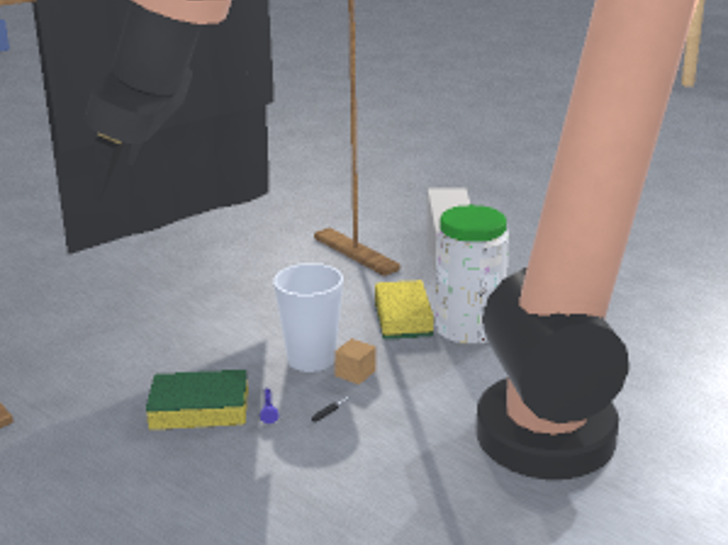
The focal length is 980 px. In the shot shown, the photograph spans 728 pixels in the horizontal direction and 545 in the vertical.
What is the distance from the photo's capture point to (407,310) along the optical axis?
3.925ft

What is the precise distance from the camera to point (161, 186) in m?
1.166

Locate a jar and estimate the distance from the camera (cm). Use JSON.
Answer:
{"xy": [468, 268], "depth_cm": 112.5}

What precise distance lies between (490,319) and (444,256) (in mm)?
171

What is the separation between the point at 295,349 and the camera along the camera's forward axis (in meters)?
1.120

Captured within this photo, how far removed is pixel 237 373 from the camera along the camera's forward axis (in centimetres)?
108.0

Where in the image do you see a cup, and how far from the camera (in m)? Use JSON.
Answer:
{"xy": [310, 315], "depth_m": 1.089}

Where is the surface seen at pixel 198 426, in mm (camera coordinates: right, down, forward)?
(-171, 159, 1042)

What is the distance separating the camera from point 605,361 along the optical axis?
912mm

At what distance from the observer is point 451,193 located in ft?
4.680

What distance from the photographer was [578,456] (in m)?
0.940

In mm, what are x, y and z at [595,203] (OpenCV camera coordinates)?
(204, -61, 858)

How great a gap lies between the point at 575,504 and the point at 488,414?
0.407 ft

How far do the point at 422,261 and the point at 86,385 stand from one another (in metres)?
0.488

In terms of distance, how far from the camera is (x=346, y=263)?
1.375 m

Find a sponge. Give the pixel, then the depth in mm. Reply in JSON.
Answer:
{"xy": [198, 400], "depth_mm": 1037}

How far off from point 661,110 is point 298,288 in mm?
484
